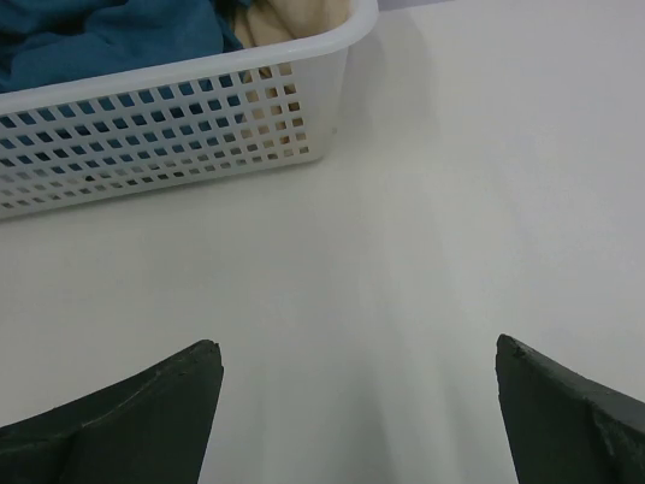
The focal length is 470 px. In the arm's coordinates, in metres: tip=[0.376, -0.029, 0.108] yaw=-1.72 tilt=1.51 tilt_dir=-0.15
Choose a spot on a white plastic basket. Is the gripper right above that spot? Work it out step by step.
White plastic basket: at (114, 135)
Going straight down, the gripper lands at: (374, 443)
Error right in the image ~ -0.136 m
Error up in the image ~ 0.148 m
Image right, in the arm's axes = (cos(yaw), sin(yaw)) = (cos(-1.72), sin(-1.72)) = (-0.149, -0.989)
Image up, in the arm's axes = (-sin(yaw), cos(yaw)) = (0.989, -0.149)
Move = error right * image right + error up * image up = -0.136 * (-0.149, -0.989) + 0.148 * (0.989, -0.149) = (0.167, 0.112) m
Goal = tip + move = (0.376, -0.029) + (0.167, 0.112) = (0.543, 0.083) m
Distance to move = sqrt(0.167**2 + 0.112**2) = 0.201 m
Lined up (within 0.02 m)? 0.201 >= 0.02, so no
